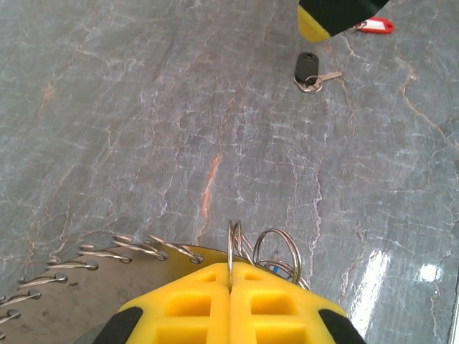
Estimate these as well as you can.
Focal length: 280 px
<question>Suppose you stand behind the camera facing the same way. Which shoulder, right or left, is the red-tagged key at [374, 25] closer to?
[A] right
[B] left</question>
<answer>A</answer>
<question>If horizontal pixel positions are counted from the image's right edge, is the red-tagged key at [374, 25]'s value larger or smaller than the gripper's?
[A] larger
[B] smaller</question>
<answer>B</answer>
